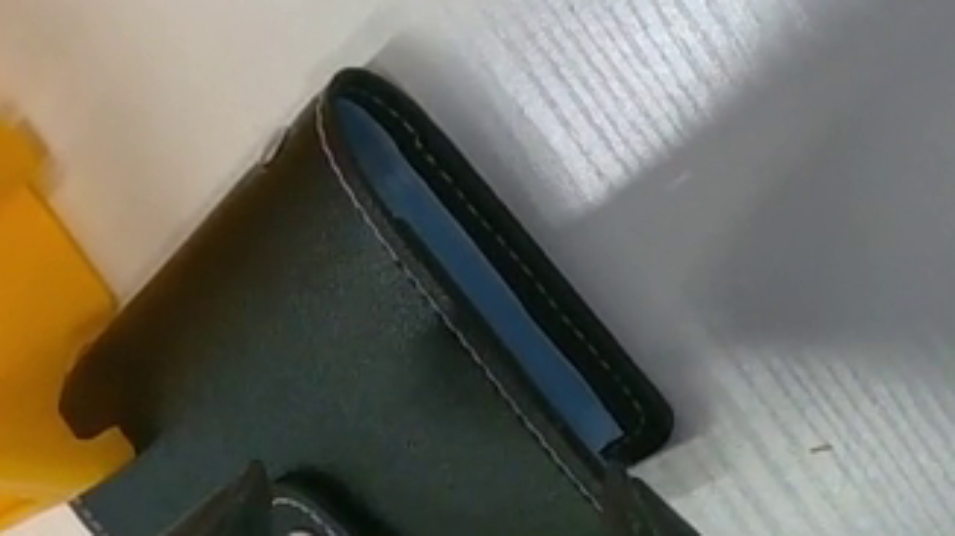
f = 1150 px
1. Which way to the wallet from the tool tip, left or right? Tell me briefly.
Aligning the TCP with the wallet requires a shift to the left.
2. What's the depth to the wallet? Tell me briefly.
The range from the camera to the wallet is 0.165 metres.
